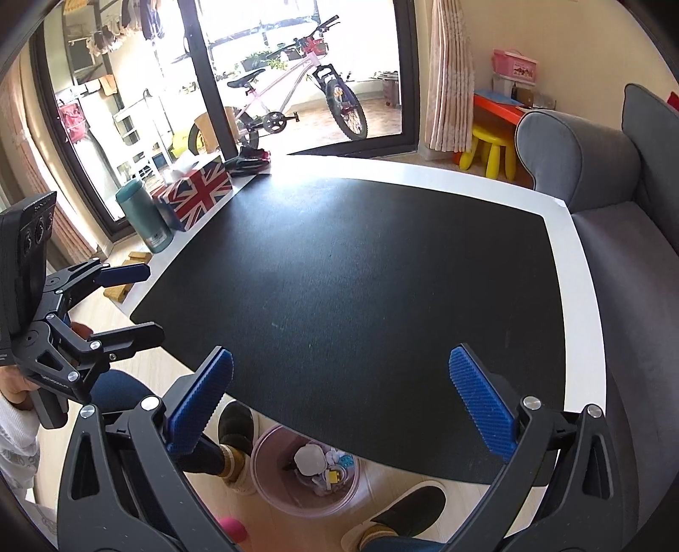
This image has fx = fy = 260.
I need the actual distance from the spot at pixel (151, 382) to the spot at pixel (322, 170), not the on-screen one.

976 mm

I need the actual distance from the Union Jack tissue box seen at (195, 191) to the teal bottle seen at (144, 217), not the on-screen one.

123 mm

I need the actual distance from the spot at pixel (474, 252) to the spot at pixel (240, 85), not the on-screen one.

1657 mm

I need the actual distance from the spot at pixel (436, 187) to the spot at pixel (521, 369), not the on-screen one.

359 mm

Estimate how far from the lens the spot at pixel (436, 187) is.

457 mm

